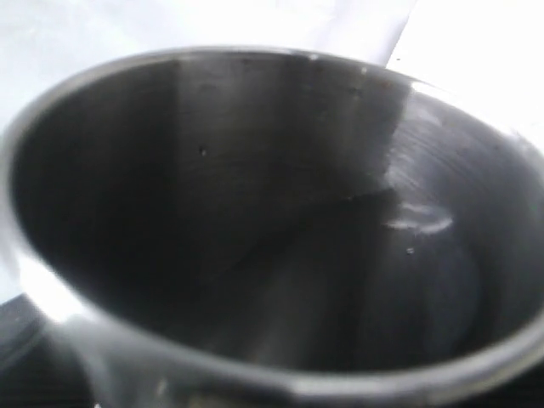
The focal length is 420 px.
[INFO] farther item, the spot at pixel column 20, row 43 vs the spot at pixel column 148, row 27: the spot at pixel column 148, row 27
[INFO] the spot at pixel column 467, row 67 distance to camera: 0.48 m
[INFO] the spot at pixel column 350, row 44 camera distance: 0.59 m
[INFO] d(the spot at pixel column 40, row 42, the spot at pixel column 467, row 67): 0.44 m
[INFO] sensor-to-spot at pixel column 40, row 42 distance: 0.37 m
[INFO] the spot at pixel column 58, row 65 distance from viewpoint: 0.38 m
